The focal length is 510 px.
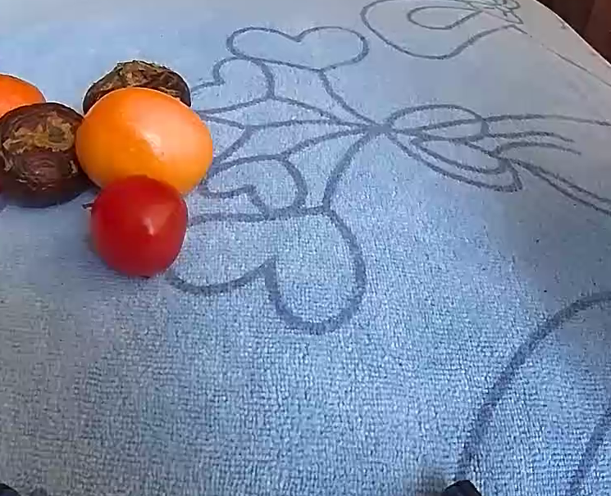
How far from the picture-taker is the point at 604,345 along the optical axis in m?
0.144

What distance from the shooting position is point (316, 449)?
0.111 m

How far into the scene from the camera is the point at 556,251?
6.79 inches

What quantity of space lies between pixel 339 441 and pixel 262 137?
125 millimetres

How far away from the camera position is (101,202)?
0.136 meters

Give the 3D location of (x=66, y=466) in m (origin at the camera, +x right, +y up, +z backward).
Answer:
(-0.055, -0.050, -0.100)

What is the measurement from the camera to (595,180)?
0.214 meters

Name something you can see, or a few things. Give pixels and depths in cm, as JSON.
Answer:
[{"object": "blue tablecloth", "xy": [249, 385], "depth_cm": 12.1}]

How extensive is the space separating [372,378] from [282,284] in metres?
0.038

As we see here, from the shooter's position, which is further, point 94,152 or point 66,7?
point 66,7

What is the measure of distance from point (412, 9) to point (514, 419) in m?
0.305

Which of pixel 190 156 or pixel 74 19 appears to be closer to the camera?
pixel 190 156

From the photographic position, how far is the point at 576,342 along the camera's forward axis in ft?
0.470

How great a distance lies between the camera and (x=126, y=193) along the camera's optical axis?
0.135 metres

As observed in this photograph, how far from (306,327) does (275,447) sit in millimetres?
35

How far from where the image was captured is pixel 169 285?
0.142 m

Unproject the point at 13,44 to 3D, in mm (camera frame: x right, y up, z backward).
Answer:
(-177, 141, -266)

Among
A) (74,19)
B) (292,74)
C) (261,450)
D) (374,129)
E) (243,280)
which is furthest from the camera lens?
(74,19)
